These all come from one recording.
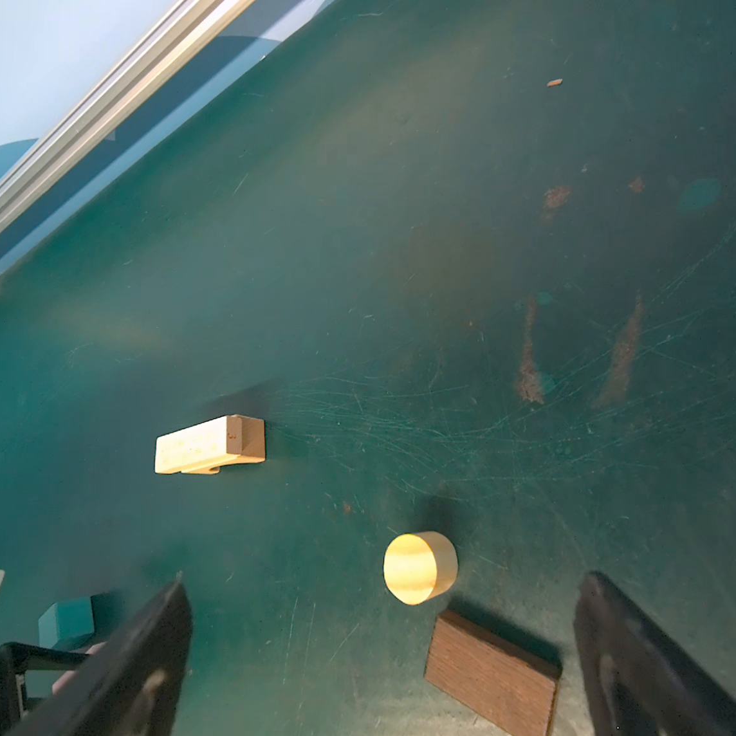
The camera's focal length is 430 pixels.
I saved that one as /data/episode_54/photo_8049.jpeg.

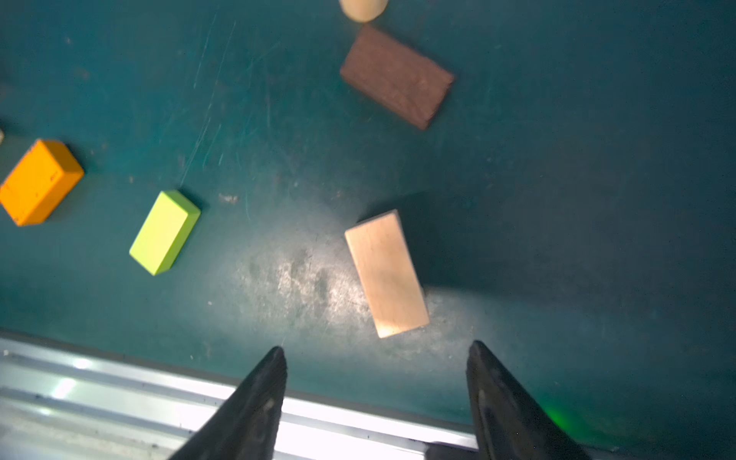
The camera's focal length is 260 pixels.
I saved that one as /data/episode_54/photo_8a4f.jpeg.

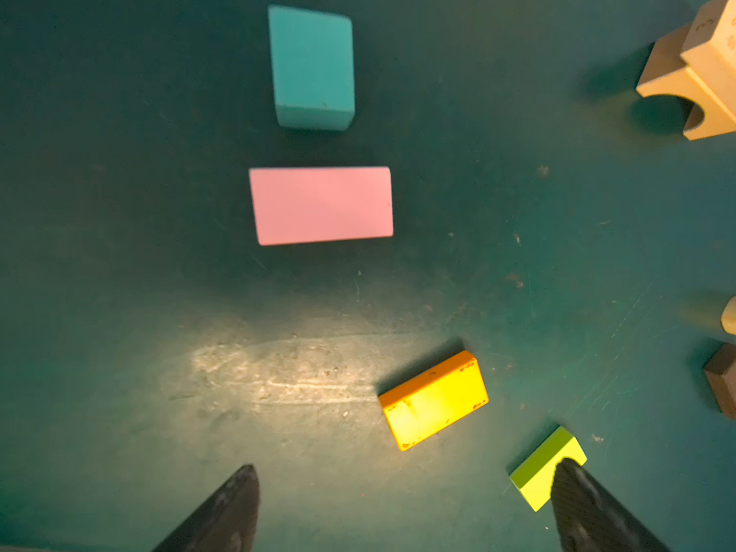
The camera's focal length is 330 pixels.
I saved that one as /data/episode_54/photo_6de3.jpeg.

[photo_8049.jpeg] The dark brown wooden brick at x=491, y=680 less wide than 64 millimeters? Yes.
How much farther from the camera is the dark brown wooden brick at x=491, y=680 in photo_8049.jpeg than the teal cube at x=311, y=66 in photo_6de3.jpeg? 84 millimeters.
